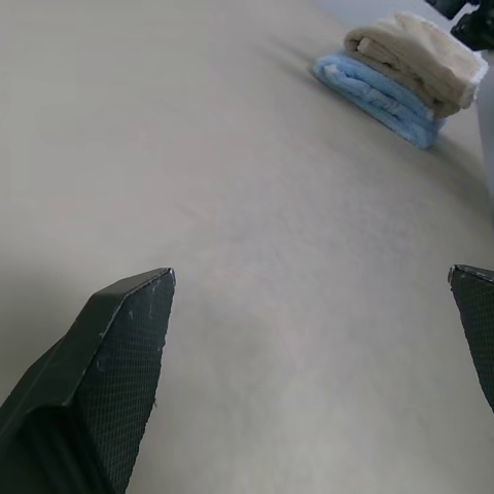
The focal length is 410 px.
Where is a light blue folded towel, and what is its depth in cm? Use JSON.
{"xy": [377, 91], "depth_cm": 42.5}
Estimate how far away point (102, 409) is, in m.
0.063
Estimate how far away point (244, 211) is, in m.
0.242
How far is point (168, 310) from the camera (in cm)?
10.0
